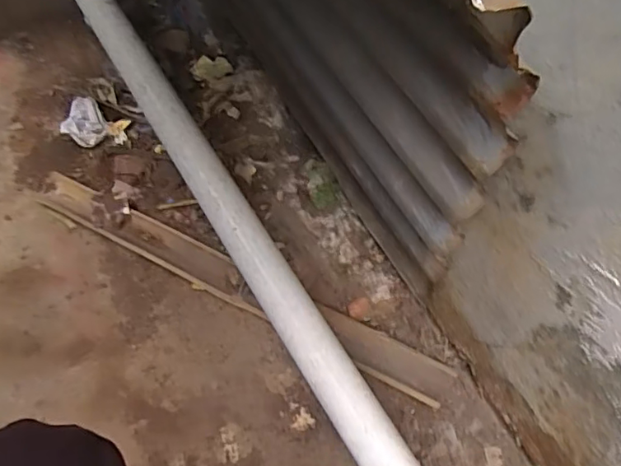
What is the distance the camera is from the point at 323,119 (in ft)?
2.453

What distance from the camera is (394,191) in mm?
585

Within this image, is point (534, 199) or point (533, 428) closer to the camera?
point (534, 199)

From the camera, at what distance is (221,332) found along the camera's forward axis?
735 millimetres

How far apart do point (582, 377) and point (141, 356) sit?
51.3 centimetres

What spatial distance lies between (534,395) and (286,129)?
517 mm

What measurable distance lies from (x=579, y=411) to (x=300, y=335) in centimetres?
25.8

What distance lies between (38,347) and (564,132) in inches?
26.43

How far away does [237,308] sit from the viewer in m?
0.742

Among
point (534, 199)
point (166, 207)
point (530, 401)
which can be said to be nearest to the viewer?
point (534, 199)

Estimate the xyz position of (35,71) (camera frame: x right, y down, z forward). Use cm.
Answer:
(-48.2, -28.3, 98.1)

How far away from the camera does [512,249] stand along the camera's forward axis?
1.529ft

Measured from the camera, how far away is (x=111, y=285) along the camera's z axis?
2.535ft

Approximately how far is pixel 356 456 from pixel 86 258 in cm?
48.7

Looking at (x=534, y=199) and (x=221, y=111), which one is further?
(x=221, y=111)

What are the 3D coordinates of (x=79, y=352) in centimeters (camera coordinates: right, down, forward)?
(-29.8, 15.5, 72.4)

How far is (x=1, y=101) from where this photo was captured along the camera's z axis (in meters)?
0.939

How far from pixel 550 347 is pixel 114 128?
709mm

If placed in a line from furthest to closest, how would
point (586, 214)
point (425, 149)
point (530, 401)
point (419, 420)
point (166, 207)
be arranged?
1. point (166, 207)
2. point (419, 420)
3. point (530, 401)
4. point (425, 149)
5. point (586, 214)

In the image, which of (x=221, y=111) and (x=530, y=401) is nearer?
(x=530, y=401)

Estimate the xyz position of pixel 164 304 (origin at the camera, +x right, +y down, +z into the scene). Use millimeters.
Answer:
(-196, 95, 752)

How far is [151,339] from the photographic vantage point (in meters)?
0.731

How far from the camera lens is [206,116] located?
2.820 ft
